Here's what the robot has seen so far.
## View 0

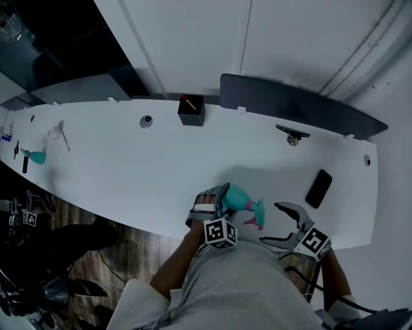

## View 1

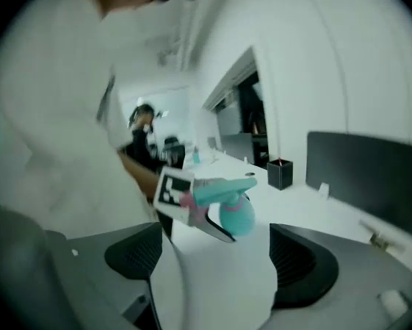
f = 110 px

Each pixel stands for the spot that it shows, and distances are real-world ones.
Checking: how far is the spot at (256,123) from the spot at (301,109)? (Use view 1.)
1.02 m
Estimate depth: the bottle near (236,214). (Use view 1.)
0.19 m
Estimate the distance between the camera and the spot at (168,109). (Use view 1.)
2.34 m
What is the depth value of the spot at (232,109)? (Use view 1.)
1.72 m
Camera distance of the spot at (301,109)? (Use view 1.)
0.46 m
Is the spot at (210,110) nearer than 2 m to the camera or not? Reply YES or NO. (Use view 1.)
NO
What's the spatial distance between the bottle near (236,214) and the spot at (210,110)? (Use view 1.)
2.66 m
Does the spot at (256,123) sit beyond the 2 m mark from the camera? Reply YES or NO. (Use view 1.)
NO
